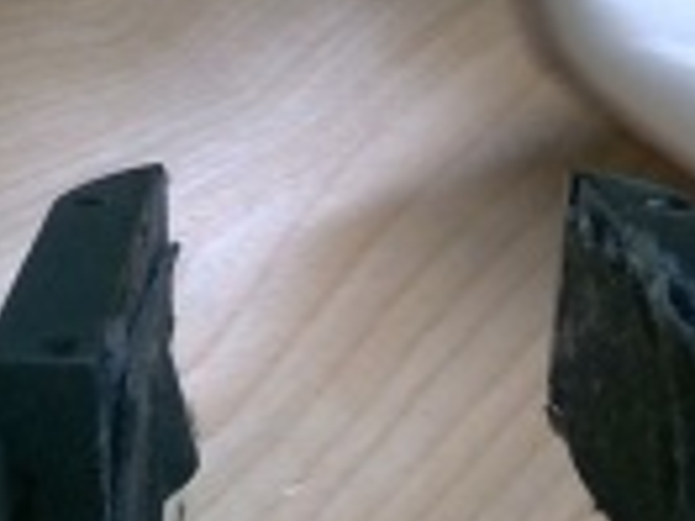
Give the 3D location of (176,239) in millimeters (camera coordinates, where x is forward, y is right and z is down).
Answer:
(171, -26, -3)

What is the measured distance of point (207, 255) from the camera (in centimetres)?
17.2

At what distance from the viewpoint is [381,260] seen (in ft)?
0.602

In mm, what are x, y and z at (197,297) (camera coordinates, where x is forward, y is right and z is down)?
(168, -23, 5)

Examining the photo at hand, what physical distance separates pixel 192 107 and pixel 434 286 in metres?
0.048

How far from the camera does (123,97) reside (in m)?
0.177

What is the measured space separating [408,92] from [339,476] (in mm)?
70

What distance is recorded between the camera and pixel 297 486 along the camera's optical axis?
6.40 inches

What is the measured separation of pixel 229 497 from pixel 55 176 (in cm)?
5.4

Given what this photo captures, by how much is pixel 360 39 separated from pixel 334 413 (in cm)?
6.9

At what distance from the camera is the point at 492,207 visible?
7.74 inches

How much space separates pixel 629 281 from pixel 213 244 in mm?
90

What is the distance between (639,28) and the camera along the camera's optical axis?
159 millimetres

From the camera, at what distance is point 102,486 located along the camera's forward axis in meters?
0.076

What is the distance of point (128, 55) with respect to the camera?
0.181m

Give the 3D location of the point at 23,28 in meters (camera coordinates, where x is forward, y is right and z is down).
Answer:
(0.175, -0.051, -0.036)

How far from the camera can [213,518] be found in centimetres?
15.6
